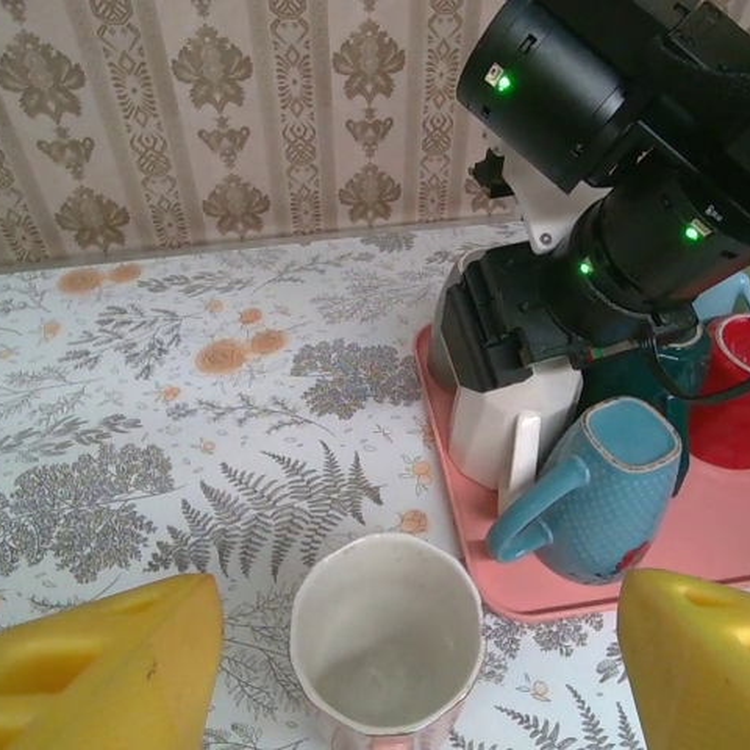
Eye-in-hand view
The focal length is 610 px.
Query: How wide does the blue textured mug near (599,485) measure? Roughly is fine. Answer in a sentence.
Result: For the blue textured mug near (599,485), the width is 3 inches.
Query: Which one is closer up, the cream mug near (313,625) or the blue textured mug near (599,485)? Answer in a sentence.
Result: In the depth comparison of the cream mug near (313,625) and the blue textured mug near (599,485), the closer one is the cream mug.
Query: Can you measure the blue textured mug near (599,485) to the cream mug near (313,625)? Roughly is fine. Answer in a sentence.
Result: From the blue textured mug near (599,485) to the cream mug near (313,625) it is 7 inches.
